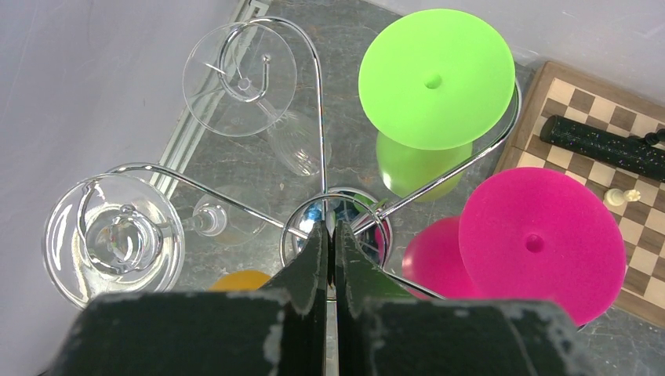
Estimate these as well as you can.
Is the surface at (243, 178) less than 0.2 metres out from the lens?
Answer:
No.
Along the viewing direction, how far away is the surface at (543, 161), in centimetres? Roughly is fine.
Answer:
48 centimetres.
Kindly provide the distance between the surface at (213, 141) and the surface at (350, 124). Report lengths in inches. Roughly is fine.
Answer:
8 inches.
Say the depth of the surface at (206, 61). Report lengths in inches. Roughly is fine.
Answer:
22 inches.
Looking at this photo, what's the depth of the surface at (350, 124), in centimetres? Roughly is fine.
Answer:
52 centimetres.
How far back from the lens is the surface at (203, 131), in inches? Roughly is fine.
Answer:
21 inches.
